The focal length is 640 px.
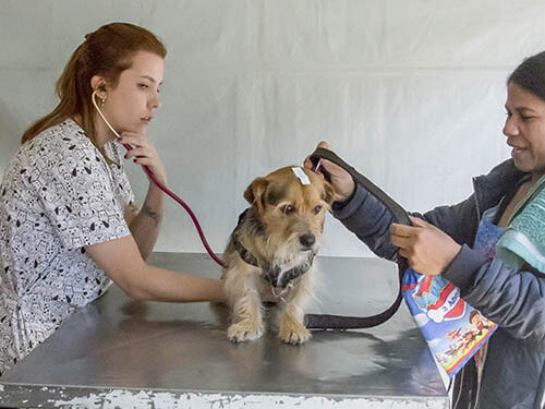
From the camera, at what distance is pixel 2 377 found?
1.35m

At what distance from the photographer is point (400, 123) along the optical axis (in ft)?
8.97

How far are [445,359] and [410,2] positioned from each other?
1.66 m

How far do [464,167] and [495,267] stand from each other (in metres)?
1.48

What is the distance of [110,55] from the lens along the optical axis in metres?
1.89

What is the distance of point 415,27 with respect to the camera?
267cm

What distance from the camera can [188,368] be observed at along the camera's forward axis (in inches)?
55.7

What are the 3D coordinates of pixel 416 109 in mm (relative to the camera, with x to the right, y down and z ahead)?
(621, -408, 2715)

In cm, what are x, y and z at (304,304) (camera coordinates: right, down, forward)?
(9, 27, 169)

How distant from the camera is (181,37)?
2.76 m

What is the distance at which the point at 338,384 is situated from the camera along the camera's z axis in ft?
4.38

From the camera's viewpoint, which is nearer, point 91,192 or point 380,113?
point 91,192

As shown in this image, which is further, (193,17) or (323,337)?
(193,17)

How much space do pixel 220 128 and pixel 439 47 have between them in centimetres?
100

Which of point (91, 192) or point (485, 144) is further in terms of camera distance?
point (485, 144)

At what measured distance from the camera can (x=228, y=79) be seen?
2764mm

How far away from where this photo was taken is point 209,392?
129 centimetres

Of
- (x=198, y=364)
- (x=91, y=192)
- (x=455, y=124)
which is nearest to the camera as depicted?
(x=198, y=364)

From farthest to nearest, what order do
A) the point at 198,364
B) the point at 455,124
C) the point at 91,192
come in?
the point at 455,124
the point at 91,192
the point at 198,364

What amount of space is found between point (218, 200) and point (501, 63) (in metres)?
1.35

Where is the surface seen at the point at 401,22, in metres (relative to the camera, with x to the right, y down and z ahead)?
(0.55, -0.77, 2.67)

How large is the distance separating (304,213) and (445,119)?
50.8 inches

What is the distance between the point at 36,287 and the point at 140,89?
2.11 ft
